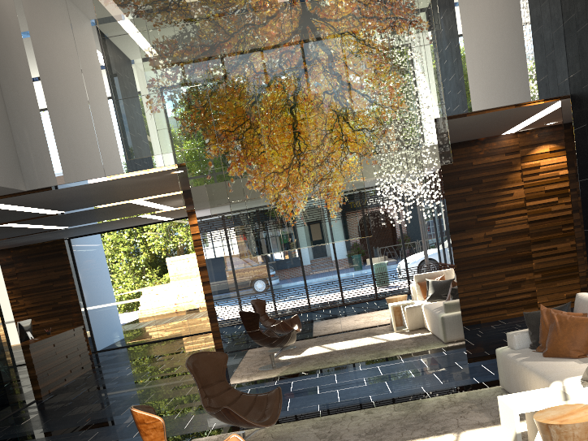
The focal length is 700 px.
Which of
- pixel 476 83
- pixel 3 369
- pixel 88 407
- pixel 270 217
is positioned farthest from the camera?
pixel 3 369

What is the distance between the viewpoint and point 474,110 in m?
8.11

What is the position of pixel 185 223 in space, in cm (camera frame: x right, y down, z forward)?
(-259, 12, 1734)

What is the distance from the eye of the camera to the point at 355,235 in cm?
719

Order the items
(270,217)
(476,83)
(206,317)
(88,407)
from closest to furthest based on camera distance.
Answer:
(270,217), (476,83), (88,407), (206,317)

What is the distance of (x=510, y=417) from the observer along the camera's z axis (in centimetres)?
427

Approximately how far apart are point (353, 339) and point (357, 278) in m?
0.71

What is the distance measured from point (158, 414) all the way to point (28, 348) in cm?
413

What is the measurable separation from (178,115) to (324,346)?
116 inches

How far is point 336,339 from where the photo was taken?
8.07 metres

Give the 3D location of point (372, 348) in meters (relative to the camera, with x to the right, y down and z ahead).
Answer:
(0.91, 1.47, 8.06)

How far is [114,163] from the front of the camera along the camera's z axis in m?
8.21

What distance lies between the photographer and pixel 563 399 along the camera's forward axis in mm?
4207

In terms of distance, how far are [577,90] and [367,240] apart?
9.03 ft

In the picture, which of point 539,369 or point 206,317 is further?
point 206,317

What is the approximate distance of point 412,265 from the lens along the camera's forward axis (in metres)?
8.07

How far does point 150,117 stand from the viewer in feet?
23.9

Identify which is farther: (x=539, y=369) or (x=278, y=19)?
(x=278, y=19)

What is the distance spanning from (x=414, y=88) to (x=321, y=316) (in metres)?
2.65

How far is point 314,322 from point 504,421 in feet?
12.6

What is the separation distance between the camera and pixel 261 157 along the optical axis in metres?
7.24

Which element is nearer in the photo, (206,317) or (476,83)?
(476,83)

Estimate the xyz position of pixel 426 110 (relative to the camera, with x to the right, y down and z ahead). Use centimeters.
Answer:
(131, -106, 720)
